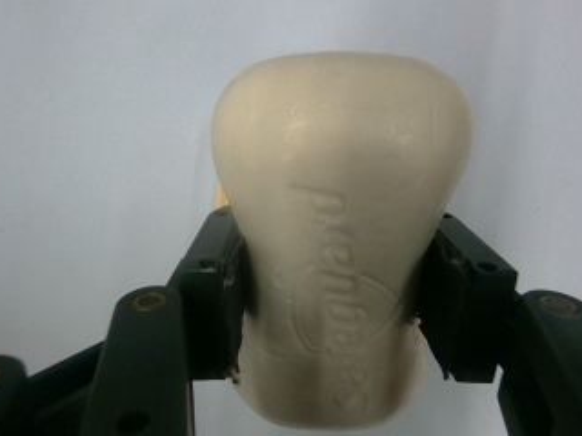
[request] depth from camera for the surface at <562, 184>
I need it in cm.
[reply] about 20.9 cm
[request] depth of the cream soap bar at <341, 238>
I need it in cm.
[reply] about 7.7 cm
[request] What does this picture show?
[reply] A black gripper is holding a cream-coloured bar of soap with raised lettering, in front of a plain pale background.
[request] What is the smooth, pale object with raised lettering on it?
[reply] It is a bar of soap.
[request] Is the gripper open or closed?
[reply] Partly open, closed around an object.
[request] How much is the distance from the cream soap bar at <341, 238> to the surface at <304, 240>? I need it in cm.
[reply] about 0.7 cm
